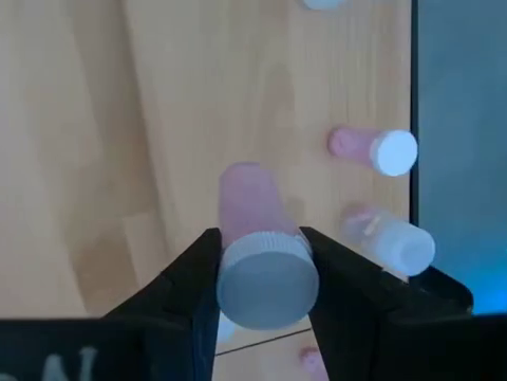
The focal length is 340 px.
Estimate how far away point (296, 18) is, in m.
0.225
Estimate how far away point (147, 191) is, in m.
0.278
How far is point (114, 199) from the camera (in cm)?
27.4
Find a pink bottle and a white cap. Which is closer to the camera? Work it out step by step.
Pink bottle: pixel (266, 282), depth: about 8.3 cm
White cap: pixel (393, 151), depth: about 19.1 cm
Compare the depths: 8.3 < 19.1
Answer: pink bottle
